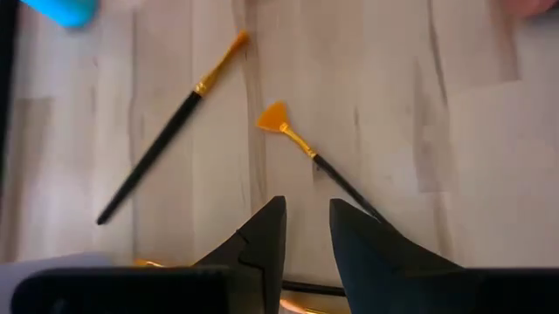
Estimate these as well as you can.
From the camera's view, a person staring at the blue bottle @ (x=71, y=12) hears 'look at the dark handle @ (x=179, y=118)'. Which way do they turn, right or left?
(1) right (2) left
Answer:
1
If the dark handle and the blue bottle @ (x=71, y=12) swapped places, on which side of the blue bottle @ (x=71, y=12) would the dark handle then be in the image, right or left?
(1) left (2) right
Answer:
1
